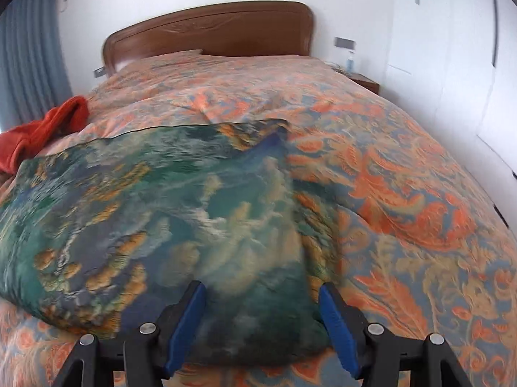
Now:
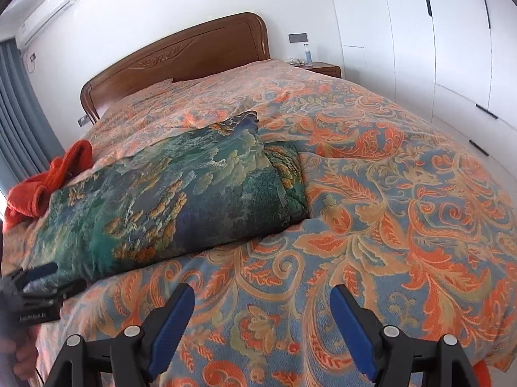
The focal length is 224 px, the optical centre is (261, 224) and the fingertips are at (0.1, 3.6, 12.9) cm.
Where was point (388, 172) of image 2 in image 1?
[448, 283]
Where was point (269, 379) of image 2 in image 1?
out of view
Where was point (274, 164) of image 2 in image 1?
[303, 239]
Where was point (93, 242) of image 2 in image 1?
[22, 269]
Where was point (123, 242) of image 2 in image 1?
[51, 300]
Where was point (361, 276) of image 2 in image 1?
out of view
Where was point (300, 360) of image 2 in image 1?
out of view
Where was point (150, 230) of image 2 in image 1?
[84, 309]
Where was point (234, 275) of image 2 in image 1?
out of view
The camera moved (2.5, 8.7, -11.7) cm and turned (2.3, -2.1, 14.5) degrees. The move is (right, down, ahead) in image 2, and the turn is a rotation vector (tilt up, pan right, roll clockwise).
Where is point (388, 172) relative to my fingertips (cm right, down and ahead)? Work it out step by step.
Match in image 1: (448, 283)
Lens distortion: too large to triangulate
Depth ~ 26.7 cm
Right of the camera ~ 17.5 cm
Down from the camera ~ -7.2 cm
From the fingertips = (right, down, depth) - fingertips = (17.5, -7.2, 26.7) - (0.1, 3.6, 12.9) = (17.4, -10.8, 13.8) cm
Would closing now pinch that exact spot? no
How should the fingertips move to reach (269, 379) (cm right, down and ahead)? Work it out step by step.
Match in image 1: out of view, so can't triangulate
Depth ~ 14.0 cm
Right of the camera ~ 0.6 cm
Down from the camera ~ 11.8 cm
From the fingertips = (right, down, depth) - fingertips = (0.6, 11.8, 14.0) - (0.1, 3.6, 12.9) = (0.5, 8.2, 1.1) cm
Would closing now pinch that exact spot? no
